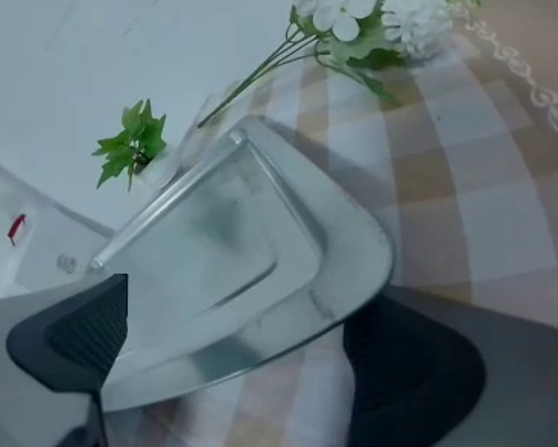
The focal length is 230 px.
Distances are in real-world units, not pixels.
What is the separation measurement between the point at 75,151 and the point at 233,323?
0.59 m

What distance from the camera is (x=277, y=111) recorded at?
0.21m

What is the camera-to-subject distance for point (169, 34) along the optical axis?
28.1cm

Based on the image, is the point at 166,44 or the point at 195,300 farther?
the point at 166,44

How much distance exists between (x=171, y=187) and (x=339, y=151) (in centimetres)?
18.0

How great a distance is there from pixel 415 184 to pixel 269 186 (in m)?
0.10

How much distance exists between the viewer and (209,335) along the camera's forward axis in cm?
14.0

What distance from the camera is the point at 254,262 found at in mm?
148

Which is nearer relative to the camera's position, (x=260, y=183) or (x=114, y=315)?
(x=114, y=315)

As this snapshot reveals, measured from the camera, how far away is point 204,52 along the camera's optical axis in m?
0.33

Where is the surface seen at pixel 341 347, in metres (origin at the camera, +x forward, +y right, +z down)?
(0.103, 0.029, 0.056)

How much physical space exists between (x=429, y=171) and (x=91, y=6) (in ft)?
1.71

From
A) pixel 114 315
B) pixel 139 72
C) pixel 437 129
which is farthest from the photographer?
pixel 139 72

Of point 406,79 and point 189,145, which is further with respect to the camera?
point 189,145

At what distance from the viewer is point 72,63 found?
0.847 feet

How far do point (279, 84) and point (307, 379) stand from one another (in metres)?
0.27

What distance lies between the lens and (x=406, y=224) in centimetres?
11.3

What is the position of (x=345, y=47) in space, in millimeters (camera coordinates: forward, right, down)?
(137, 55, -124)

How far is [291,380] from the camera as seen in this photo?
10.6 centimetres

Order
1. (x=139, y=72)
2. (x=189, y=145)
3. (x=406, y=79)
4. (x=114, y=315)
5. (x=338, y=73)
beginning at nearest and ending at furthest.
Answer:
(x=114, y=315) → (x=406, y=79) → (x=338, y=73) → (x=189, y=145) → (x=139, y=72)

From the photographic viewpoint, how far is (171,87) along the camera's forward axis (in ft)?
1.19

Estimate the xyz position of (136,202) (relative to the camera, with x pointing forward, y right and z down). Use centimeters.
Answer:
(59.9, -42.1, -4.7)

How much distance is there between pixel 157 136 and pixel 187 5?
0.27 m
